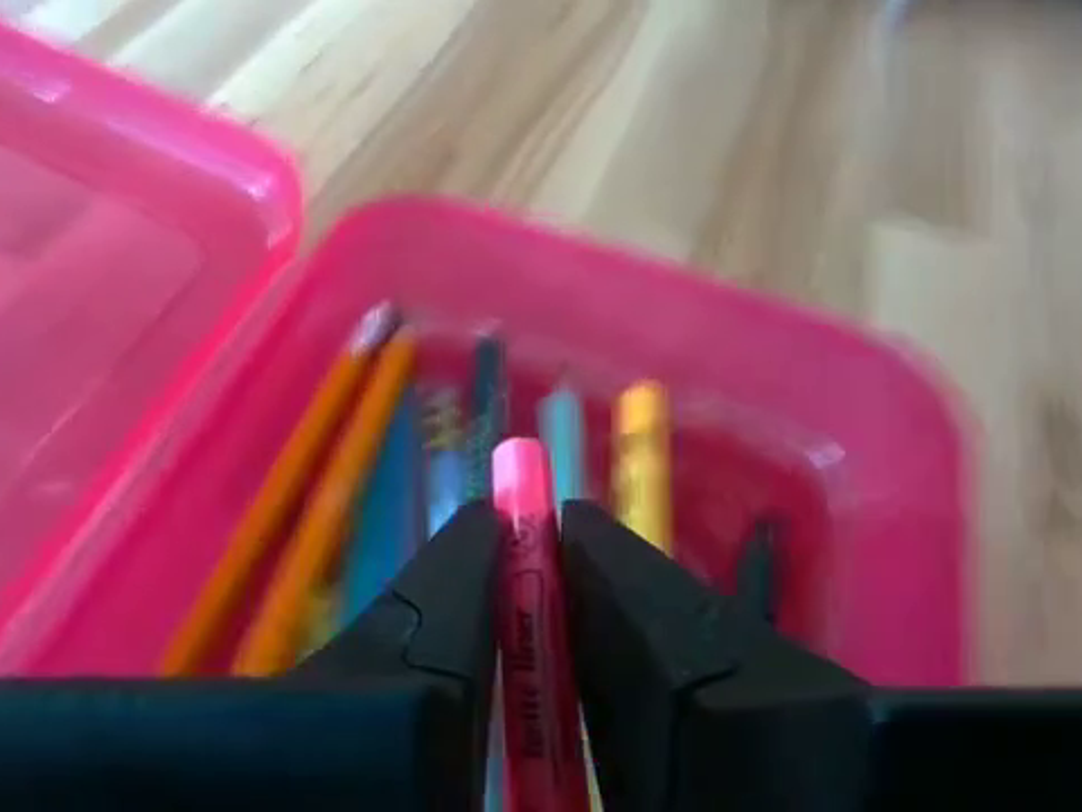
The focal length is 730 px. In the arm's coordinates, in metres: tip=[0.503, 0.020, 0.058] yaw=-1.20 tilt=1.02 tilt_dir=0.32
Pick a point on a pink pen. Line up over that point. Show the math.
Pink pen: pixel (524, 592)
Where the gripper would land: (539, 538)
Gap right in the image ≈ -0.005 m
Gap up in the image ≈ -0.015 m
Image right, in the arm's axes = (cos(yaw), sin(yaw)) = (cos(-1.20), sin(-1.20)) = (0.362, -0.932)
Image up, in the arm's axes = (-sin(yaw), cos(yaw)) = (0.932, 0.362)
Move = gap right × image right + gap up × image up = -0.005 × (0.362, -0.932) + (-0.015) × (0.932, 0.362) = (-0.016, -0.001) m
Target = tip + move = (0.503, 0.020) + (-0.016, -0.001) = (0.487, 0.019) m
Distance to move = √((-0.016)² + (-0.001)²) = 0.016 m
Lined up before the move (within 0.02 m)? 0.016 < 0.02, so yes
